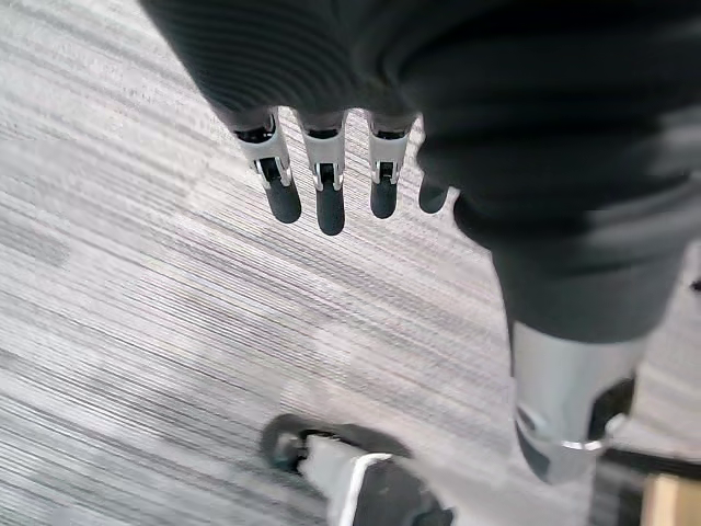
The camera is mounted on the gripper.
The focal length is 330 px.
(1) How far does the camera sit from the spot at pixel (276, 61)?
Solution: 64 mm
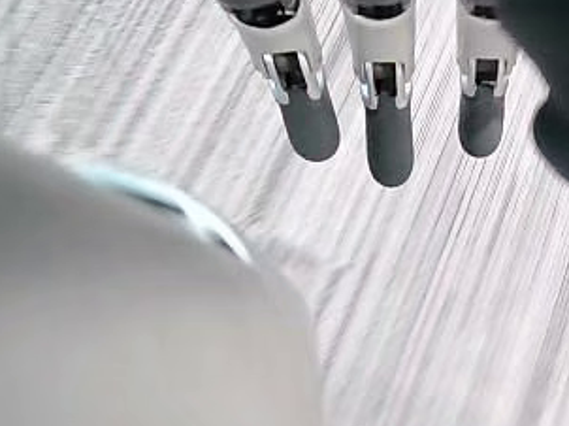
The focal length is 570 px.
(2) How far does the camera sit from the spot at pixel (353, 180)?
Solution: 551 mm
